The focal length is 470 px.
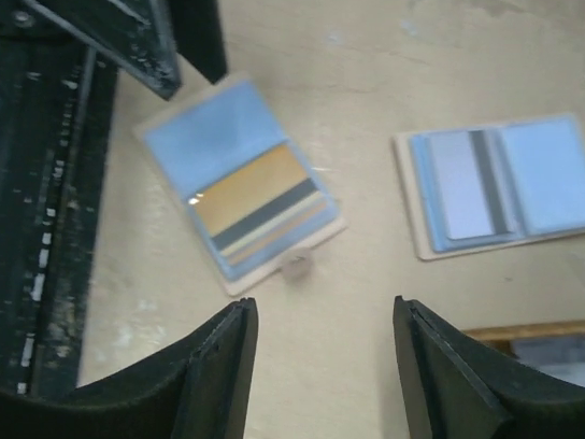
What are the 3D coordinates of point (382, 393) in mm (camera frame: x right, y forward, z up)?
(64, 328, -123)

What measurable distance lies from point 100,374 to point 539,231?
1.116ft

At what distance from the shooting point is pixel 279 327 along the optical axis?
1.130ft

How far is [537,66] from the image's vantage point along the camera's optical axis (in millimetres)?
391

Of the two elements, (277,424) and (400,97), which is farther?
(400,97)

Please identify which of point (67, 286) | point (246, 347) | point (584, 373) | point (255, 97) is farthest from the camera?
point (255, 97)

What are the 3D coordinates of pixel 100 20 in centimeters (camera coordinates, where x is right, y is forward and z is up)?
(-9.0, 22.5, 9.4)

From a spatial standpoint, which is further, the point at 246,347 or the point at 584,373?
the point at 584,373

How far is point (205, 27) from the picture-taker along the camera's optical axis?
0.298 metres

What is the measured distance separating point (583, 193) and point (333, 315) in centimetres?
21.8

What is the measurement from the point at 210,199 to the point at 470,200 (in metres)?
0.199

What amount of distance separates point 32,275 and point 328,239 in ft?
0.727

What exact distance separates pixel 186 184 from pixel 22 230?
0.129m

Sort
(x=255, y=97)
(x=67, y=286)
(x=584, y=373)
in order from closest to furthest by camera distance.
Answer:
(x=584, y=373) < (x=67, y=286) < (x=255, y=97)

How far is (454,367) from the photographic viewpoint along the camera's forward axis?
8.3 centimetres

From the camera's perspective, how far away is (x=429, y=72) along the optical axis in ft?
1.292

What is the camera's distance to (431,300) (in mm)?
343

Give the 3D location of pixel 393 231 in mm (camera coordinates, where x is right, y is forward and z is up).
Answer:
(79, 358, -10)

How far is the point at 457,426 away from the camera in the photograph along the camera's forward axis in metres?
0.075

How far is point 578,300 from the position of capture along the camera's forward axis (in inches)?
13.26

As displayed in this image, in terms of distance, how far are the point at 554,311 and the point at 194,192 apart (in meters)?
0.289

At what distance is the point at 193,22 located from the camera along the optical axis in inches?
11.74
